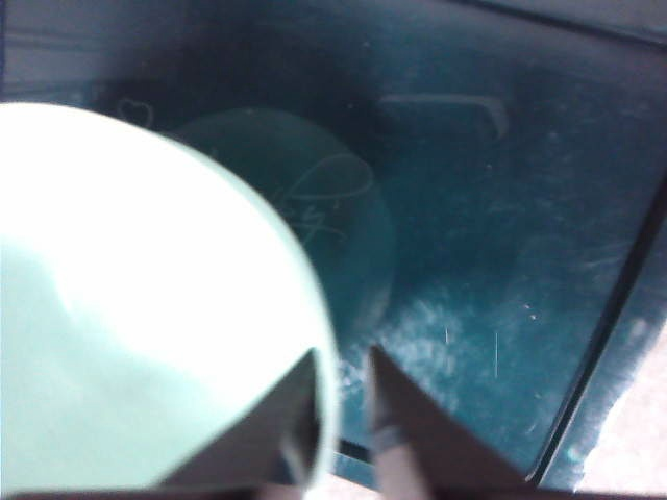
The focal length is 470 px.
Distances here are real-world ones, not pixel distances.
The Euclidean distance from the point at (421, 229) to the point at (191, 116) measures 78mm.
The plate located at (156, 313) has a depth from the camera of 146mm.
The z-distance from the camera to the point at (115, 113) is 147mm.
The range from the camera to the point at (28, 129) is 108mm.
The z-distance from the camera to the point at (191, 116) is 143mm.
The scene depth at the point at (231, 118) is 141mm.
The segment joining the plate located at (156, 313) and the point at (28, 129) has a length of 62mm.
